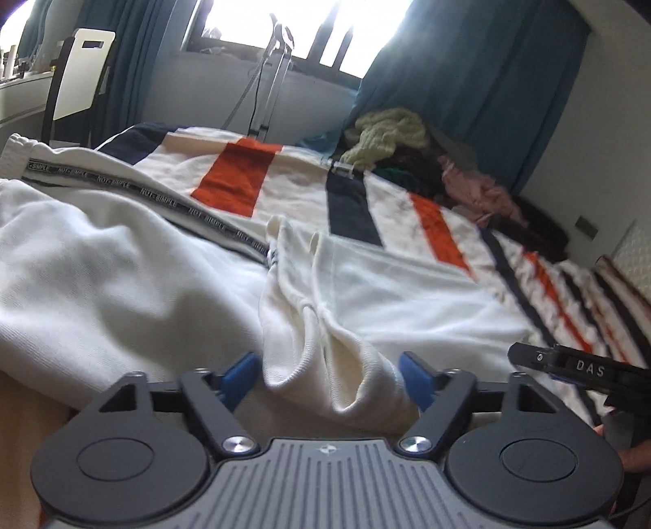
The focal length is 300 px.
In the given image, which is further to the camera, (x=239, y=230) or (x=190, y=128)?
(x=190, y=128)

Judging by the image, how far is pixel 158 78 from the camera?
1.275 meters

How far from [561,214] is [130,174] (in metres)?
2.245

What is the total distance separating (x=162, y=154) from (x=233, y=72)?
139.3 cm

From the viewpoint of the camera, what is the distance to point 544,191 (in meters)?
1.737

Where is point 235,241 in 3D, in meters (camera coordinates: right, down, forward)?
(-0.095, -0.043, 0.288)

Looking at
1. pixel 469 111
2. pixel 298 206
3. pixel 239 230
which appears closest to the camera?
pixel 239 230

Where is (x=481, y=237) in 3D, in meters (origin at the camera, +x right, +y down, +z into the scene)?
(0.400, -0.128, 0.728)

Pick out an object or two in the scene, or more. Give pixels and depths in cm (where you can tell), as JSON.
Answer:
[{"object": "white pants", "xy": [122, 261]}, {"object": "chair", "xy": [77, 73]}, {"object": "striped blanket", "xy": [240, 175], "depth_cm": 46.5}]

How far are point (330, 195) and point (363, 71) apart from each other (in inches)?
60.87

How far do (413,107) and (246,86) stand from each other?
0.982 meters

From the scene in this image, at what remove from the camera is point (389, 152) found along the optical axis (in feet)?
4.308

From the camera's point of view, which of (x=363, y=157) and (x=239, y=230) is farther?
(x=363, y=157)

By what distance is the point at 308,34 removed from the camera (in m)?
1.390

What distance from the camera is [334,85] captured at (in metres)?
1.462

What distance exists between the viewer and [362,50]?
57.49 inches

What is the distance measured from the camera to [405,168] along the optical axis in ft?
4.390

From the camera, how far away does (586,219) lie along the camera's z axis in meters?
1.370
